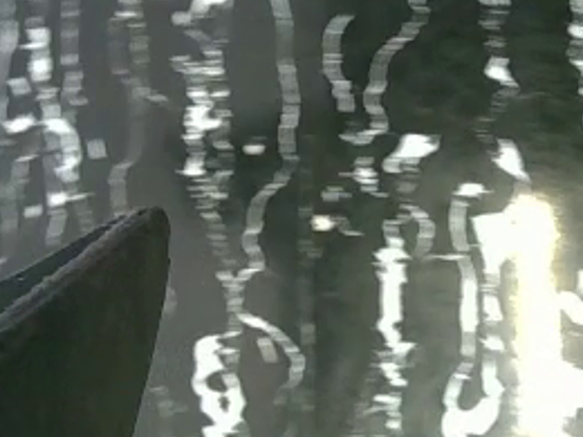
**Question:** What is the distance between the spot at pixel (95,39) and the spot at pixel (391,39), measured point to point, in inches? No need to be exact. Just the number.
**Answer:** 7

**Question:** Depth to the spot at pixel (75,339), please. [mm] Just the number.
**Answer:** 118

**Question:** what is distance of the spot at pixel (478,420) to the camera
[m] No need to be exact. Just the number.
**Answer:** 0.34

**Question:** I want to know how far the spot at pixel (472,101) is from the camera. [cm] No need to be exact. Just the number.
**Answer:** 33

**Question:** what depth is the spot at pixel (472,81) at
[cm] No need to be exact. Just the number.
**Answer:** 33

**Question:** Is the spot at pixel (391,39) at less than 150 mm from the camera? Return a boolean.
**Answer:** False

